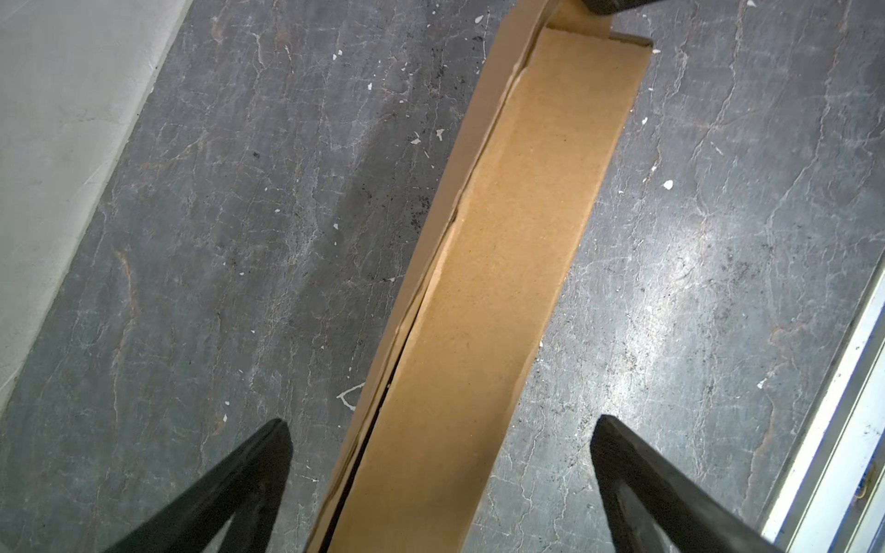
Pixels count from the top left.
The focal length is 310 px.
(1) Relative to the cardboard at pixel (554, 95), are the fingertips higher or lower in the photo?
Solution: lower
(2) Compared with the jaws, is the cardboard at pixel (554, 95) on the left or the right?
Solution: right
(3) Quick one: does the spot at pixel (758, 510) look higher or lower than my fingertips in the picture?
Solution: lower
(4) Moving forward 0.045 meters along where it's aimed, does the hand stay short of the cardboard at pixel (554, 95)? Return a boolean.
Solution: true
